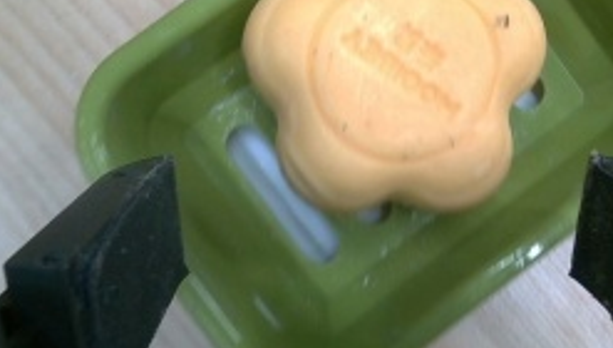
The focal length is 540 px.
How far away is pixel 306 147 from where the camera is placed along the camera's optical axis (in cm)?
11.0

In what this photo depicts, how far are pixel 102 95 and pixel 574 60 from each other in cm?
11.1

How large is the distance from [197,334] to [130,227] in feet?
0.272

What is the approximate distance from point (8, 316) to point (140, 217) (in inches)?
0.75

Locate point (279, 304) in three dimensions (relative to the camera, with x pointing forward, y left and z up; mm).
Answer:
(132, 6, -32)

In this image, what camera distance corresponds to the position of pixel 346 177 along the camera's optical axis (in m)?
0.108

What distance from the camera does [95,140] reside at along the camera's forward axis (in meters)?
0.113

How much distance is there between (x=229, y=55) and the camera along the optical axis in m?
0.131

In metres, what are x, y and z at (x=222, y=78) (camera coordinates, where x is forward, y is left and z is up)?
(0.135, 0.020, 0.024)

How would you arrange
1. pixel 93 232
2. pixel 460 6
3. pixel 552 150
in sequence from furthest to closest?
pixel 552 150, pixel 460 6, pixel 93 232

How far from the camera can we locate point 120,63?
11.3cm

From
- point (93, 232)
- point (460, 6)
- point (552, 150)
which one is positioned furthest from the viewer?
point (552, 150)

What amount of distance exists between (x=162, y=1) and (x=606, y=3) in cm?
11.1

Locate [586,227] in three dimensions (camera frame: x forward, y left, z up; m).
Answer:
(0.082, -0.044, -0.008)

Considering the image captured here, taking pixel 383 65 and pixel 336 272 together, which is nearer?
pixel 383 65

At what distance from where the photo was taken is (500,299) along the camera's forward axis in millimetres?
149

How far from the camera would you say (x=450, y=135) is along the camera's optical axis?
0.344 ft

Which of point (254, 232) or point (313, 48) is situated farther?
point (254, 232)

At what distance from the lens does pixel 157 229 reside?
7.9 cm

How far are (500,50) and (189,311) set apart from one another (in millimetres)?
83

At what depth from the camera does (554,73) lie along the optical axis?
133 mm

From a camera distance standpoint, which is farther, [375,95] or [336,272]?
[336,272]
